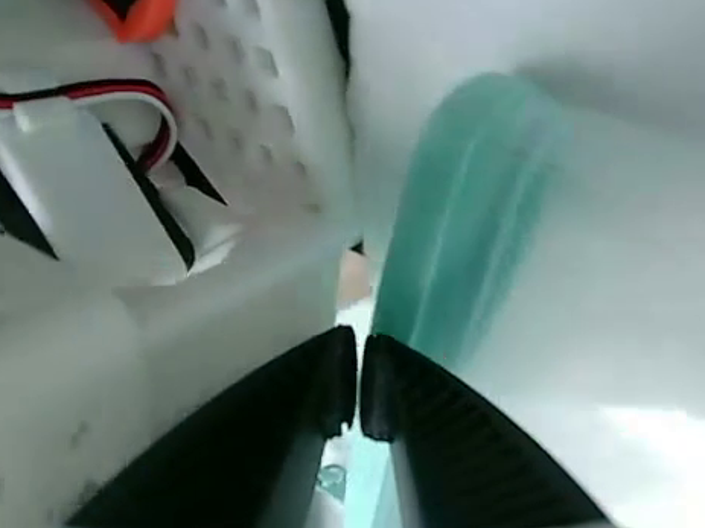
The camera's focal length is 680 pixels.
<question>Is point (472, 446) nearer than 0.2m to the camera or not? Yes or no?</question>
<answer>Yes</answer>
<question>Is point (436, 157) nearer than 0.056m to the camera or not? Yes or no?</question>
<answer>No</answer>
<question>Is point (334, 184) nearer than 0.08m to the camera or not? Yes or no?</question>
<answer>No</answer>
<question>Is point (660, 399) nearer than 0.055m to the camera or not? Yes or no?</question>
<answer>No</answer>
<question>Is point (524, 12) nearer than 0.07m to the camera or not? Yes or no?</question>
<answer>No</answer>
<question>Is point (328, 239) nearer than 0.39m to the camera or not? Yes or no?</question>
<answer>Yes</answer>
